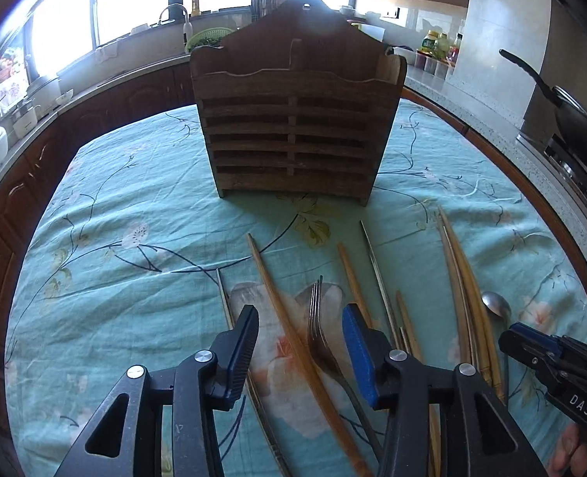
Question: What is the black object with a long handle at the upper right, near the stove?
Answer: It is a black pan.

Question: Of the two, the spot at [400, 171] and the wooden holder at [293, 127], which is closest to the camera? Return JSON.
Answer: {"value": "wooden holder at [293, 127]"}

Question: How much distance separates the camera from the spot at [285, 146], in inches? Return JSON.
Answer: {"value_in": 7.2}

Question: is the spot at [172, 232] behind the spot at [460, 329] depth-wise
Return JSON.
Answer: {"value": true}

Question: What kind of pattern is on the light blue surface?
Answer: Branches with leaves and flowers

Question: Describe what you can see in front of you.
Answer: A kitchen table or island with a light blue patterned covering holds a scatter of long, thin sticks and utensils, with a dark brown slatted wooden holder behind them. Black gripper fingers reach in from the bottom, and another dark gripper and part of a hand are at the lower right. Kitchen counters, windows, a black pan and some jars are in the background.

